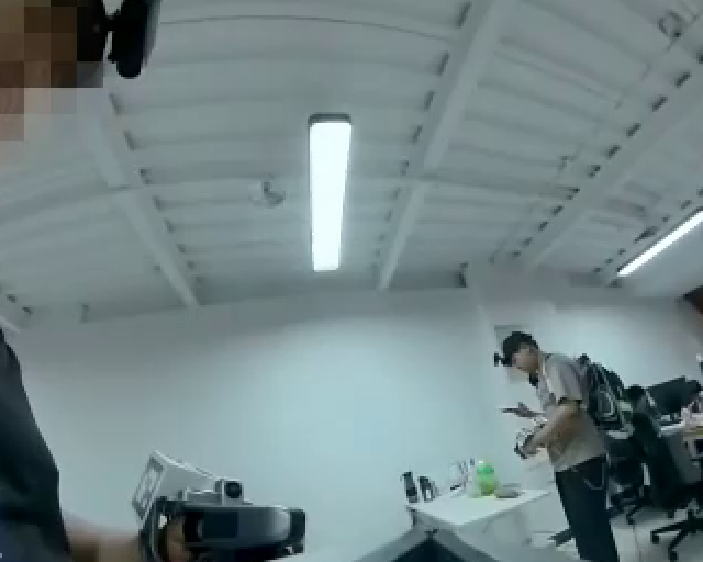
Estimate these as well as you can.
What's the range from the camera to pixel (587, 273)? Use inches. Its depth is about 154.0 inches.
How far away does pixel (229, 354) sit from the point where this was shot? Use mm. Looks like 2879 millimetres.
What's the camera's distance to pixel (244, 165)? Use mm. The depth is 2169 millimetres.
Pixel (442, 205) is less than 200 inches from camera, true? yep
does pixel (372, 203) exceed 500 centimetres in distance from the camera nope
